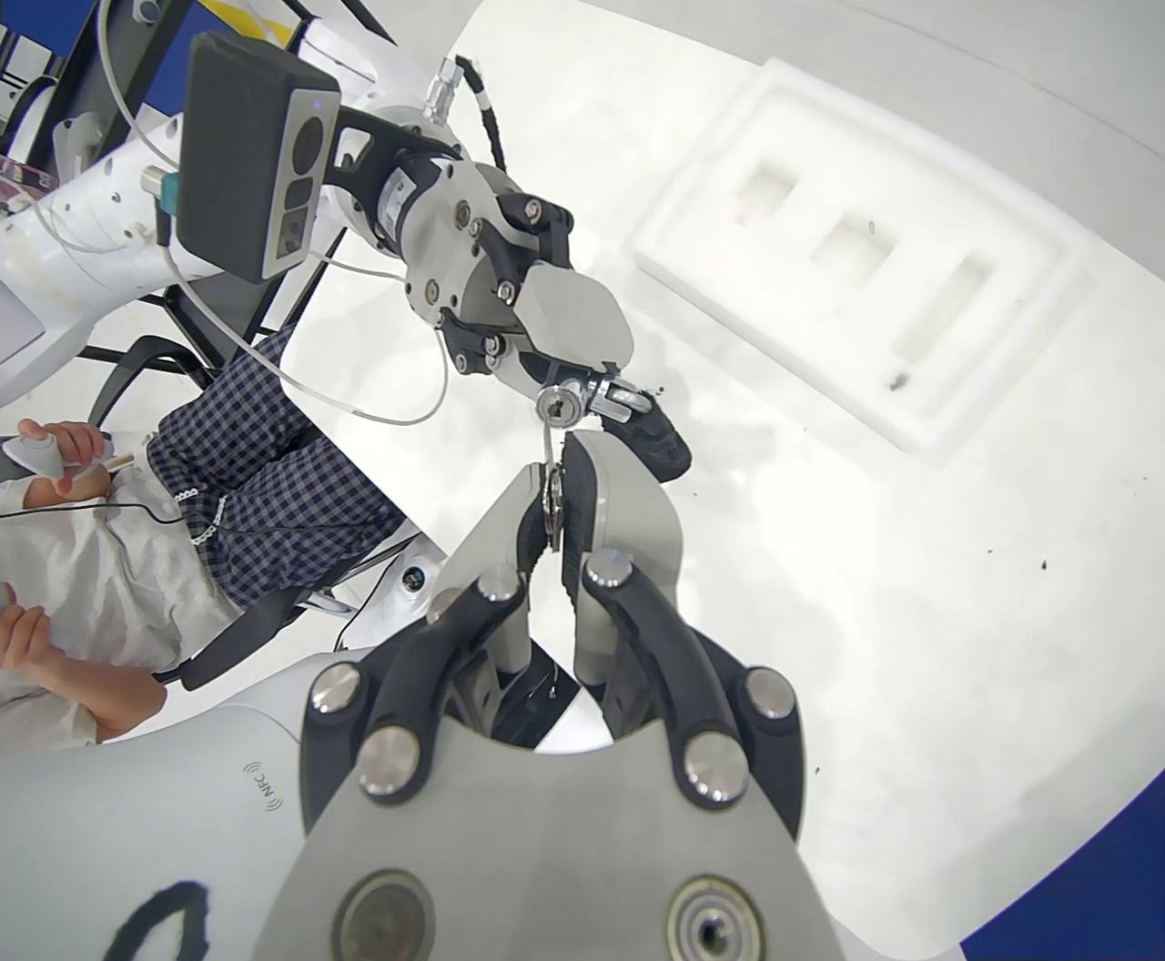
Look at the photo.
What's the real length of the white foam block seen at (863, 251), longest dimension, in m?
~0.316 m

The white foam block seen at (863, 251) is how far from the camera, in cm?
~34.5 cm

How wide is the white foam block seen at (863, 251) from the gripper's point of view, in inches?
~8.6 in

